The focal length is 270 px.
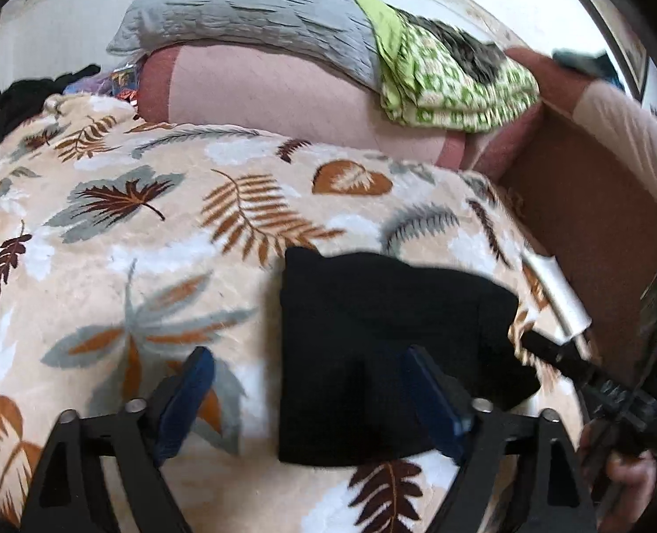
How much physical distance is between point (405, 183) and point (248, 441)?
1.476 ft

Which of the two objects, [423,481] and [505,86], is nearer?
[423,481]

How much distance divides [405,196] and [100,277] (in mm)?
420

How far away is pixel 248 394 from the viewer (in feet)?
0.515

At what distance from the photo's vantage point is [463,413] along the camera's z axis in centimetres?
6.6

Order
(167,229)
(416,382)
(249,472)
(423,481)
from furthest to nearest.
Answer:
(167,229), (423,481), (249,472), (416,382)

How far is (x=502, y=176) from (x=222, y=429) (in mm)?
874

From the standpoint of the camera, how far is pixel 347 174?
0.411m

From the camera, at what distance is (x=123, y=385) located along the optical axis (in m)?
0.126

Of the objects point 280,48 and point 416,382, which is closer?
point 416,382

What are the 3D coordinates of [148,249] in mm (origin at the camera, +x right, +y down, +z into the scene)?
(-160, -17, 204)

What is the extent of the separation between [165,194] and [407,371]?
0.961 ft

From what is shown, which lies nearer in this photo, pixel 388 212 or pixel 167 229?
pixel 167 229

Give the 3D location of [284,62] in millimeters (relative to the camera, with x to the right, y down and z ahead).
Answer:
(-78, -409, 424)

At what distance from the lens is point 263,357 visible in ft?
0.587

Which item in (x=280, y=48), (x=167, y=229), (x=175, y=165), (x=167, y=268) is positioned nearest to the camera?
(x=167, y=268)

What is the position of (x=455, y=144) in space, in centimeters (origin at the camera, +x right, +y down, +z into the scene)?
(33.0, -31.2, 59.4)

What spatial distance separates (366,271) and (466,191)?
480mm

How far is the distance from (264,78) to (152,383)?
1.749 feet

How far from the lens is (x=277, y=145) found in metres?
0.416

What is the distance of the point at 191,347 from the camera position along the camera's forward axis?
16.5cm

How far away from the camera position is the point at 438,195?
1.521ft

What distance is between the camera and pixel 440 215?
40.5cm
